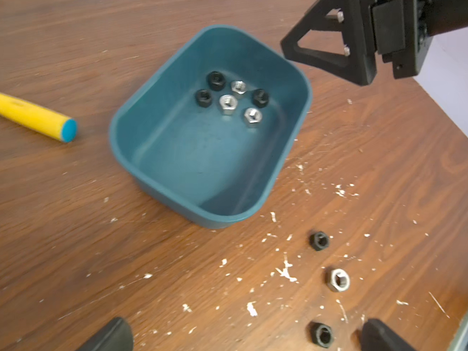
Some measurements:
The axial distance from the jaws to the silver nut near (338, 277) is 0.156 m.
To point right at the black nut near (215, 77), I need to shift 0.041 m left and 0.063 m up.
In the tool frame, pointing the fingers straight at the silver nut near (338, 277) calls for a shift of 0.118 m right and 0.139 m down.
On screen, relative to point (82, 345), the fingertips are higher.
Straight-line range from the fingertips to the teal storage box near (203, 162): 0.232 m.
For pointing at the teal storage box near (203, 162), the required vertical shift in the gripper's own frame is down.
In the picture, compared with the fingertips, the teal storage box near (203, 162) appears higher.
